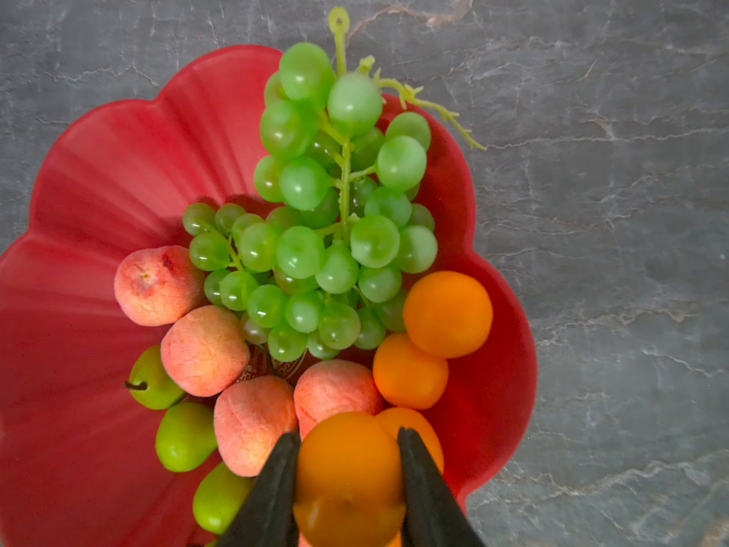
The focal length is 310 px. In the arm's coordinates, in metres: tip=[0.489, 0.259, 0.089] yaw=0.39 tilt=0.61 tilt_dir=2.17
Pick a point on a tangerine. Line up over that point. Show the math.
Tangerine: pixel (347, 467)
Going straight down, the gripper lands at: (349, 447)
Gap right in the picture ≈ 0.002 m
Gap up in the picture ≈ 0.003 m
Picture right, in the arm's axes = (cos(yaw), sin(yaw)) = (cos(0.39), sin(0.39)) = (0.925, 0.380)
Picture up, in the arm's axes = (-sin(yaw), cos(yaw)) = (-0.380, 0.925)
Move = gap right × picture right + gap up × picture up = 0.002 × (0.925, 0.380) + 0.003 × (-0.380, 0.925) = (0.001, 0.004) m
Target = tip + move = (0.489, 0.259) + (0.001, 0.004) = (0.490, 0.263) m
Distance to move = √(0.001² + 0.004²) = 0.004 m
Lined up already (within 0.02 m)? 0.004 < 0.02, so yes
